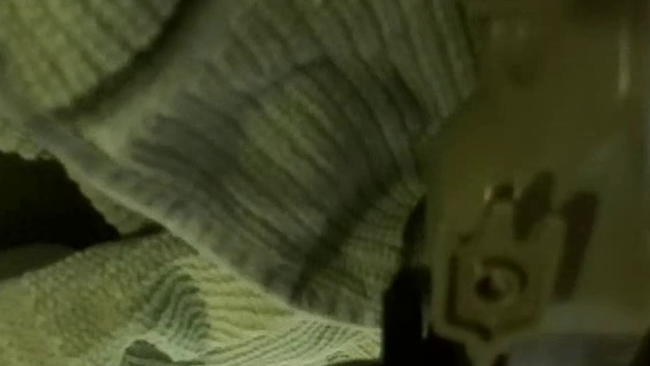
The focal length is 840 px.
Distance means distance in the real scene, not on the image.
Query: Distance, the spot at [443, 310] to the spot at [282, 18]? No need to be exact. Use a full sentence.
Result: From the spot at [443, 310] to the spot at [282, 18] it is 5 cm.
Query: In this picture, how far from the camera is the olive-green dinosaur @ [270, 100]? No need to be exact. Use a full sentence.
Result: The estimated depth of the olive-green dinosaur @ [270, 100] from the camera is 13 cm.
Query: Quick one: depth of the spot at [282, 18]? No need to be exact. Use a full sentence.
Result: The spot at [282, 18] lies at roughly 12 cm from the camera.
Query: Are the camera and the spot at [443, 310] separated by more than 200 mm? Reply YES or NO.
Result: NO
